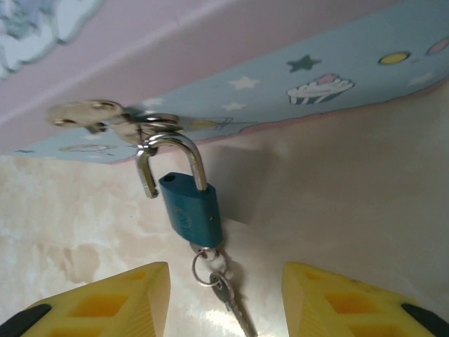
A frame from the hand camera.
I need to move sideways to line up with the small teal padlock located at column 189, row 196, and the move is 12 millimetres to the left.
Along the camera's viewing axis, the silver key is 115 millimetres out.
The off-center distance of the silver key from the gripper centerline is 1 millimetre to the left.
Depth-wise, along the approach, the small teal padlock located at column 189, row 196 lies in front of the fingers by 13 millimetres.
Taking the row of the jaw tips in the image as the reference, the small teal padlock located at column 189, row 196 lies above it.
